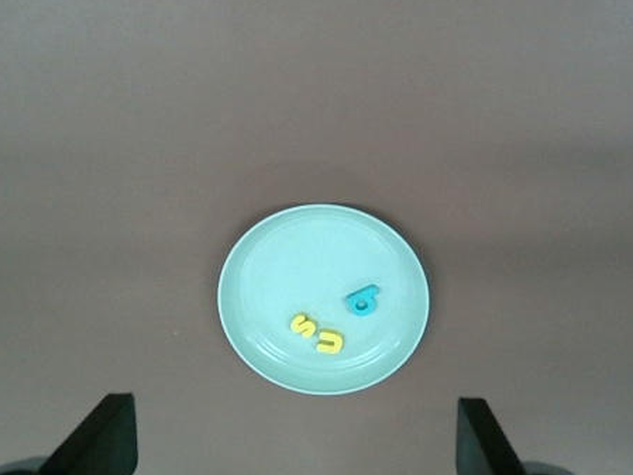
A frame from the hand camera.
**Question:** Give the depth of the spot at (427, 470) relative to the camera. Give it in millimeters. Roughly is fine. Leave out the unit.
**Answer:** 603

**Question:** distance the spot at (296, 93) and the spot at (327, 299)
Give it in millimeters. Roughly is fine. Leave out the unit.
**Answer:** 198

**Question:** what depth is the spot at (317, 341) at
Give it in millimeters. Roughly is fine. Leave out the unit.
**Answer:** 548

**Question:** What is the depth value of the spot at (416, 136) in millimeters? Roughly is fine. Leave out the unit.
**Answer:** 478

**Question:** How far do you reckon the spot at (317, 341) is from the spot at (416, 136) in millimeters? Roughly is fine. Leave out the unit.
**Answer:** 223

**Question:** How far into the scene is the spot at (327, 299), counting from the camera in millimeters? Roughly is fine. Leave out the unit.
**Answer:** 536

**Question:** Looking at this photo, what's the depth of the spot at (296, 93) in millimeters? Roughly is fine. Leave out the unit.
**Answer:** 473

